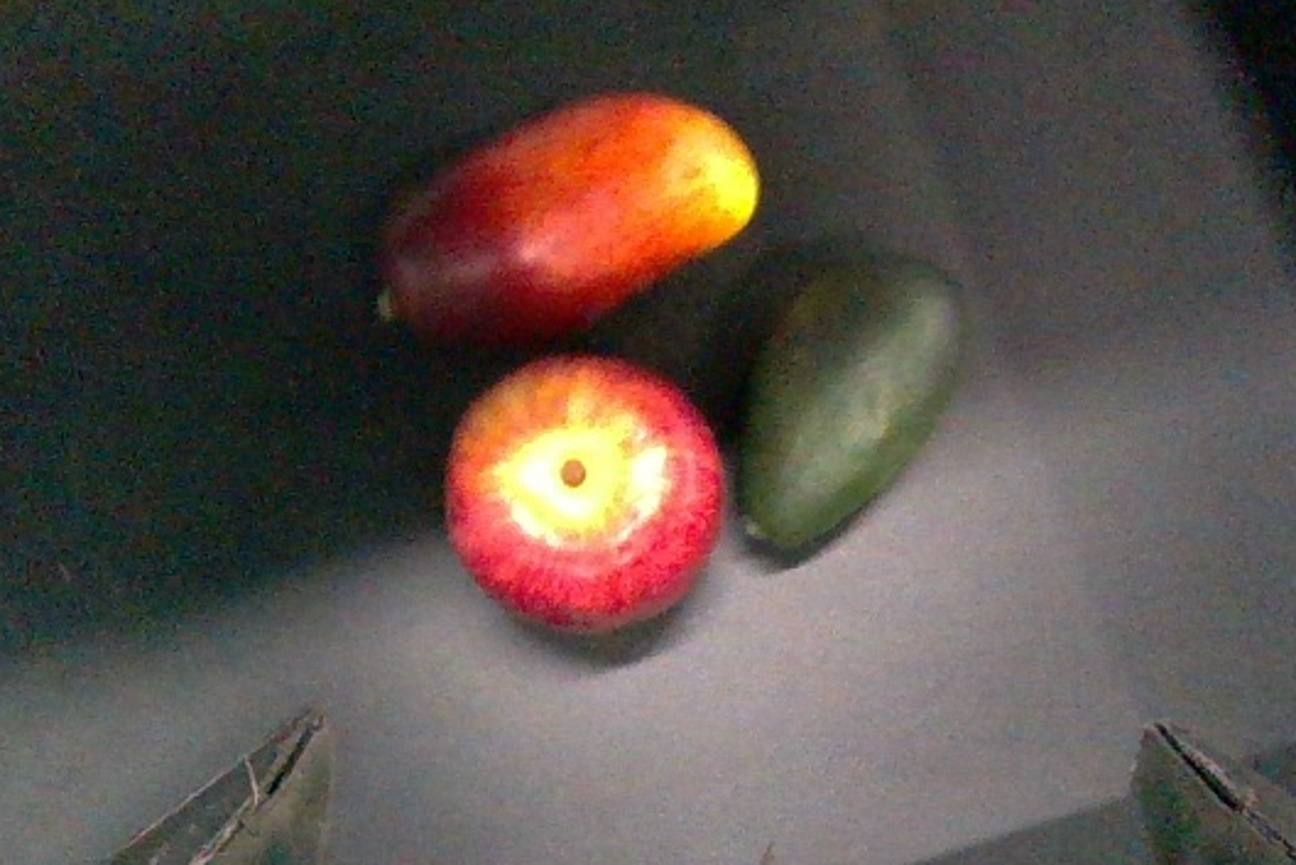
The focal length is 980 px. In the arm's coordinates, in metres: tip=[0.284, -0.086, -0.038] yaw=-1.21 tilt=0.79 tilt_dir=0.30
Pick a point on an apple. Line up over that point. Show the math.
Apple: at (584, 493)
Where the gripper would land: (639, 780)
Offset right in the picture ≈ -0.017 m
Offset up in the picture ≈ 0.064 m
Picture right, in the arm's axes = (cos(yaw), sin(yaw)) = (cos(-1.21), sin(-1.21)) = (0.353, -0.936)
Picture up, in the arm's axes = (-sin(yaw), cos(yaw)) = (0.936, 0.353)
Move = offset right · picture right + offset up · picture up = -0.017 · (0.353, -0.936) + 0.064 · (0.936, 0.353) = (0.054, 0.039) m
Target = tip + move = (0.284, -0.086) + (0.054, 0.039) = (0.338, -0.047) m
Distance to move = √(0.054² + 0.039²) = 0.067 m
Already lined up (within 0.02 m)? 0.067 ≥ 0.02, so no
